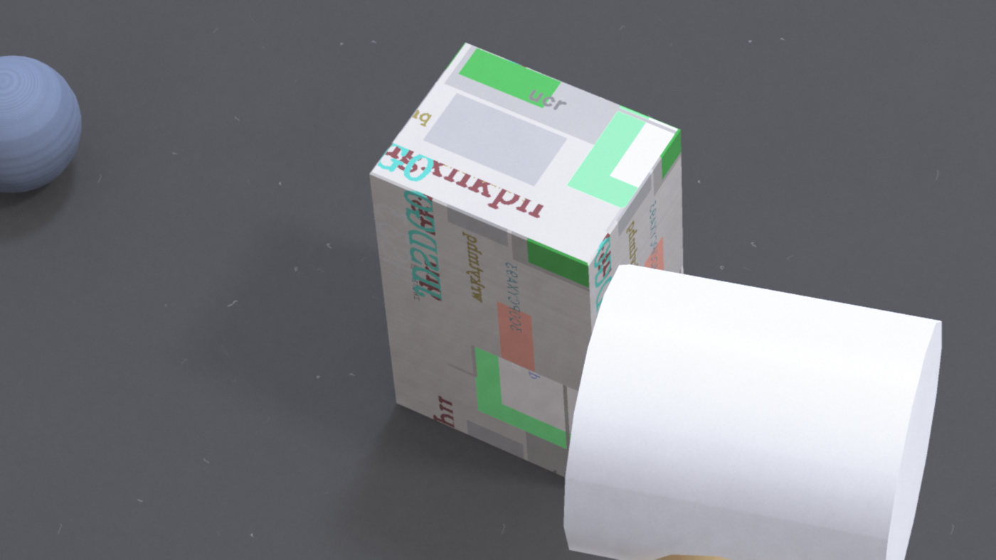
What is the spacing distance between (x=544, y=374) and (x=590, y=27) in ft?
0.78

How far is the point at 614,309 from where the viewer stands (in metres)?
0.92

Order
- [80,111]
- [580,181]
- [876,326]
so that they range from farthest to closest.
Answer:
[80,111], [580,181], [876,326]

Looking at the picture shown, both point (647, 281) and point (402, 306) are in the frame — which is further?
point (402, 306)

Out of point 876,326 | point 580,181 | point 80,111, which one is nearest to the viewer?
point 876,326

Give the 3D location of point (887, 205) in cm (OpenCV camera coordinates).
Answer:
(16.0, -3.1, 165.9)

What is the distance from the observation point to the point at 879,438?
0.90 meters

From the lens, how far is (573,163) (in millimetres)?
1489

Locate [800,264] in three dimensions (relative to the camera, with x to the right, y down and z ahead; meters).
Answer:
(0.123, -0.007, 1.643)

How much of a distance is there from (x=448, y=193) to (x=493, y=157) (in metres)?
0.02

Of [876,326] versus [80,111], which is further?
[80,111]

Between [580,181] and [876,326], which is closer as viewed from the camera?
[876,326]

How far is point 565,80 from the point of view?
1.71m

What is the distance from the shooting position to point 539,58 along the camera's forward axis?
5.623 ft

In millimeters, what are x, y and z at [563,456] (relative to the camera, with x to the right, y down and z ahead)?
(25, 69, 1574)

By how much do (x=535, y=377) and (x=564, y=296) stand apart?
63 mm

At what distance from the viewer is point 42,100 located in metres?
1.65

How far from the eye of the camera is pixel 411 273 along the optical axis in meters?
1.53

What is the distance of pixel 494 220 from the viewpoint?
1.48m

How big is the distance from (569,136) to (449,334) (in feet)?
0.33

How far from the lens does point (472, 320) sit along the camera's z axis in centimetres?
153.2

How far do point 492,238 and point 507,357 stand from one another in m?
0.07

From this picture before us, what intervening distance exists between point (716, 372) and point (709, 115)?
0.79 meters
